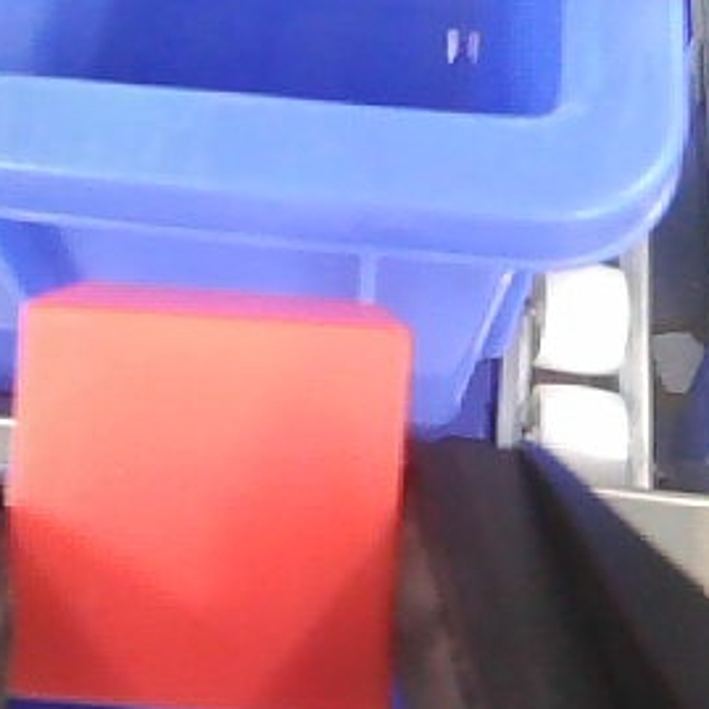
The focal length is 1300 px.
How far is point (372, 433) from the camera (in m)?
0.107
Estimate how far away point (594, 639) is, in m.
0.085
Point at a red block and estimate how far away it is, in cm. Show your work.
Location: (212, 444)
Endpoints: (6, 490), (403, 518)
Size in pixels = sqrt((403 - 6)^2 + (518 - 490)^2) = 398 px
Actual size: about 3.3 cm
Distance = focal length * actual size / size in pixels = 1300 * 3.3 / 398 = 10.8 cm
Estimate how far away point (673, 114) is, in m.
0.187
